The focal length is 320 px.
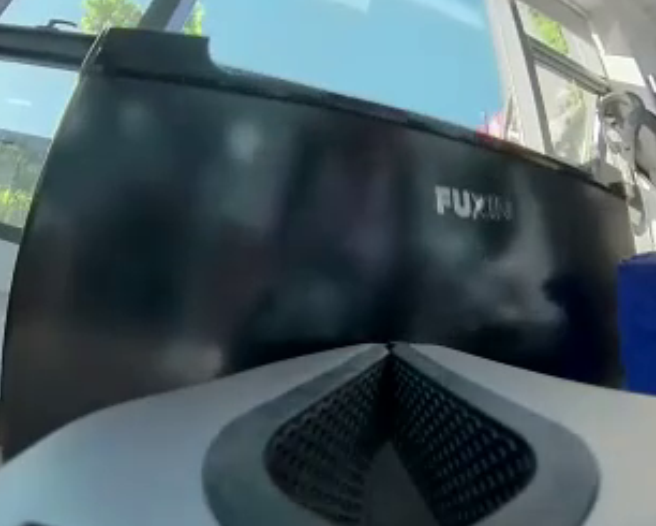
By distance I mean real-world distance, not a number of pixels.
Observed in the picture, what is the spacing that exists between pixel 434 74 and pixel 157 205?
1.76 meters

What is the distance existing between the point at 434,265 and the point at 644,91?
2540mm

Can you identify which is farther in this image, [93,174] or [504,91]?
[504,91]

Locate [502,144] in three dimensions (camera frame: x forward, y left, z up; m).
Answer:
(0.164, -0.103, 0.067)

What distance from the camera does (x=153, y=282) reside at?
123 mm

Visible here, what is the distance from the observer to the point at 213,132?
0.13m

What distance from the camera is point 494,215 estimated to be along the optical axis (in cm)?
15.7

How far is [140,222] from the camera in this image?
12.4cm

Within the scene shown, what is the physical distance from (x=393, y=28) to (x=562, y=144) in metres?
1.28

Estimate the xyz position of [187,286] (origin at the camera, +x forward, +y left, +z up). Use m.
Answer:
(0.125, 0.054, -0.010)

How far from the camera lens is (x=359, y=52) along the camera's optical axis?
1.34 meters

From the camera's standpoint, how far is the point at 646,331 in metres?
0.14

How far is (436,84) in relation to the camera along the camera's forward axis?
1452mm

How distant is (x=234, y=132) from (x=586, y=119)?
8.375 feet

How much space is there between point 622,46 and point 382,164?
2791 millimetres

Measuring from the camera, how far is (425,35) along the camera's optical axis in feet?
4.89

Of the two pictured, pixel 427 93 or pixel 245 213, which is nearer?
pixel 245 213

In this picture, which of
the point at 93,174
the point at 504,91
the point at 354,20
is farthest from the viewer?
the point at 504,91

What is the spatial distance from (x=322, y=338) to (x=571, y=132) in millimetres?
2341

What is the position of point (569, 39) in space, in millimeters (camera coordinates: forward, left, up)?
(1717, -1894, 1709)

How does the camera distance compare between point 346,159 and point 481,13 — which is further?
point 481,13

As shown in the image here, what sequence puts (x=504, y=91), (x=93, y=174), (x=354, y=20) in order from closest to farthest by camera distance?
(x=93, y=174), (x=354, y=20), (x=504, y=91)

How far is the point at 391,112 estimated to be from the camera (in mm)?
148
